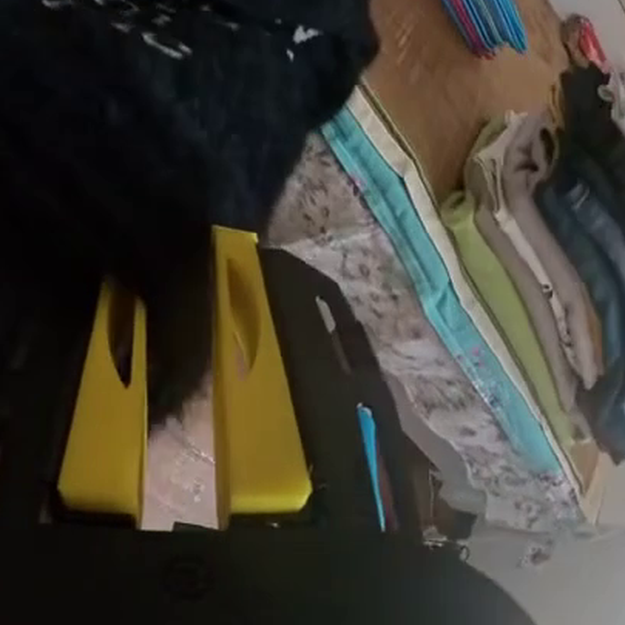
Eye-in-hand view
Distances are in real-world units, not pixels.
Measured point to point, pixel column 340, row 164 and pixel column 565, row 138 are thirty-two centimetres apart.
Of pixel column 295, row 16 and pixel column 409, row 327, the one sitting further away is pixel column 409, row 327.
Looking through the camera, pixel column 565, row 138 is about fifty-three centimetres away.
Straight-line distance, pixel column 295, row 16 to pixel column 397, row 331: fifty-nine centimetres.
